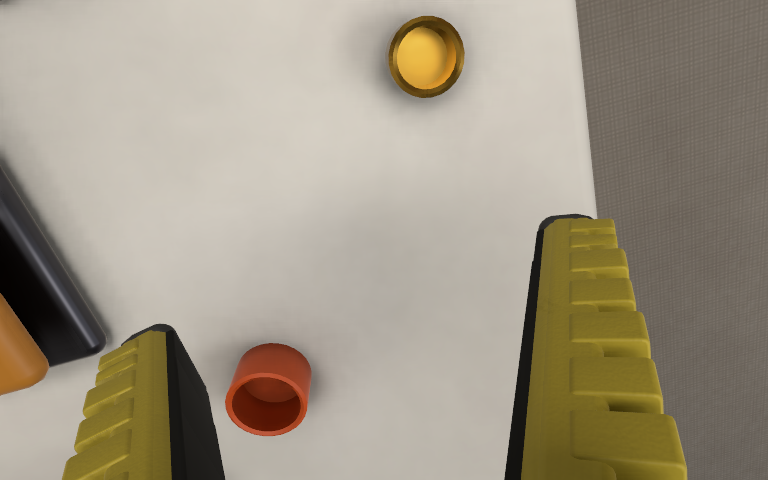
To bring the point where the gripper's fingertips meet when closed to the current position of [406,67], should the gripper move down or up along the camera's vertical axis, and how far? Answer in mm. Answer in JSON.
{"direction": "up", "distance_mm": 111}

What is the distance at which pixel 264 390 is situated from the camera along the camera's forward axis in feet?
1.02

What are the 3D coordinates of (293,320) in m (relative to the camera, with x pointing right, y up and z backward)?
(-0.058, -0.052, -0.297)

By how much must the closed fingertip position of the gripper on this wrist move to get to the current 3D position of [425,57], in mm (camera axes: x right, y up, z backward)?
(28, 115, -99)

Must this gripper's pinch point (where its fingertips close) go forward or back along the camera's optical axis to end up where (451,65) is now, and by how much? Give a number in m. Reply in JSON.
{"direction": "forward", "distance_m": 0.086}

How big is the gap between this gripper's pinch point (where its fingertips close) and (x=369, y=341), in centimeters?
17.4

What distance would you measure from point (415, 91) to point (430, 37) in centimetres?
3.5

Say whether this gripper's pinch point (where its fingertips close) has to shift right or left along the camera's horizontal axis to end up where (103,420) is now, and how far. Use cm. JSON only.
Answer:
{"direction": "left", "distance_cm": 5.3}

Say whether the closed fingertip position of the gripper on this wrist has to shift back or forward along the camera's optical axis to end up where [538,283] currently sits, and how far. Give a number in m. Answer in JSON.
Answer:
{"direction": "back", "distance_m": 0.035}

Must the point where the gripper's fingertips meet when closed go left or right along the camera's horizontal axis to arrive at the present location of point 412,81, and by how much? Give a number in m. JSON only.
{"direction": "right", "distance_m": 0.021}

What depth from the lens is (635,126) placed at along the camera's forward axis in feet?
3.35

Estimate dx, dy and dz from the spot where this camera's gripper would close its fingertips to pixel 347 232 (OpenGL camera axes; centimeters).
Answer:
(-1.6, 2.6, -13.7)

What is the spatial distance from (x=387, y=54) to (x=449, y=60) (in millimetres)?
33

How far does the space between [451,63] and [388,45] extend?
0.03m

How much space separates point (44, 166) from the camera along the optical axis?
0.25 meters

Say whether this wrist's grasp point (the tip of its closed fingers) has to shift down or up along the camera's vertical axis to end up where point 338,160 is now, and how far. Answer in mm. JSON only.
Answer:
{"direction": "up", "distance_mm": 66}

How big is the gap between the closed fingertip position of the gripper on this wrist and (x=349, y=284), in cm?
15.1

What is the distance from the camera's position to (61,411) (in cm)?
31.5

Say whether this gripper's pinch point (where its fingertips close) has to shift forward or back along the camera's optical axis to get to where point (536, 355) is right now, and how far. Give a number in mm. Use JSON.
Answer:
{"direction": "back", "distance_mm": 56}

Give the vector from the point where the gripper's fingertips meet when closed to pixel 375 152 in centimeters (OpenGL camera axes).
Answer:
(0.1, 7.0, -11.9)
